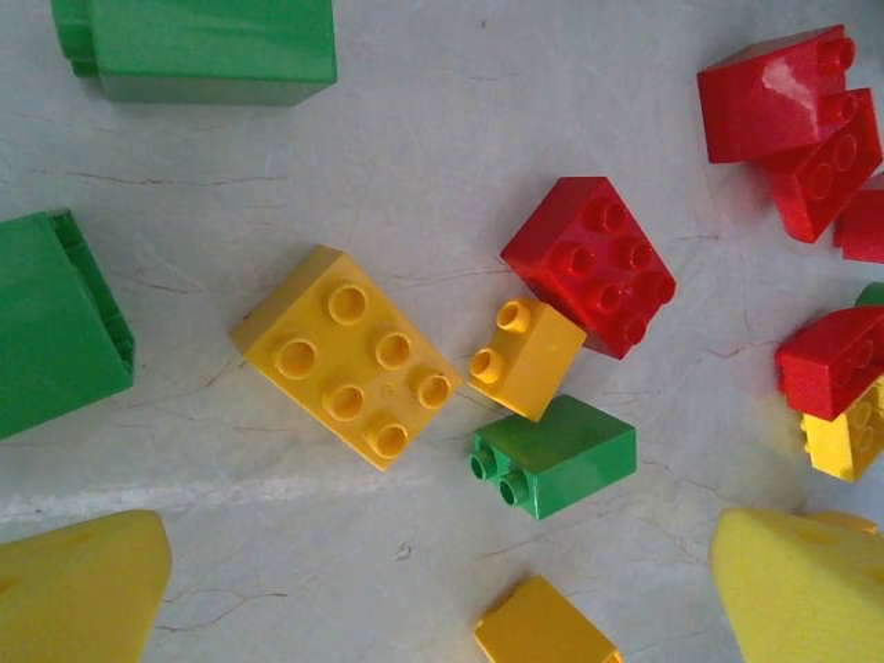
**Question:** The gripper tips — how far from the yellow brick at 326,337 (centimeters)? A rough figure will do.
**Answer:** 5 centimeters

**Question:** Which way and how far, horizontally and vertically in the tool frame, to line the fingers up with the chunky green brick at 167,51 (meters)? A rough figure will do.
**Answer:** Left: 0.04 meters, then up: 0.08 meters

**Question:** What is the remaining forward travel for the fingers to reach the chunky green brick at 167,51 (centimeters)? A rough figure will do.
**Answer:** 3 centimeters

